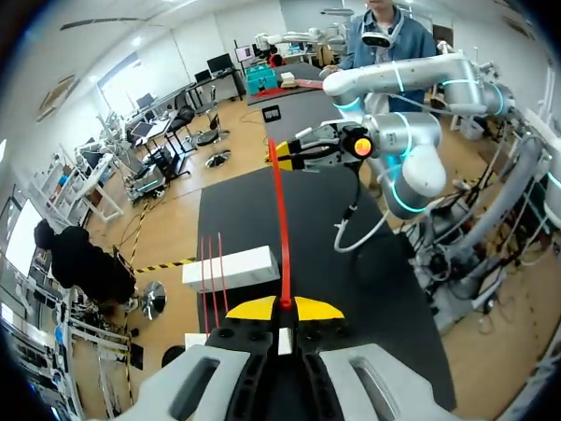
Which one is farther, camera-wise: the spot at (267, 205) or the spot at (414, 356)?
the spot at (267, 205)
Tell me if the spot at (182, 86) is nearer to the camera than 200 cm. Yes or no?
no
I want to know how far the spot at (298, 176) is from the camera.
82.9 cm
What is the true 3D distance from the spot at (182, 86) to the spot at (298, 176)?
512.8 cm
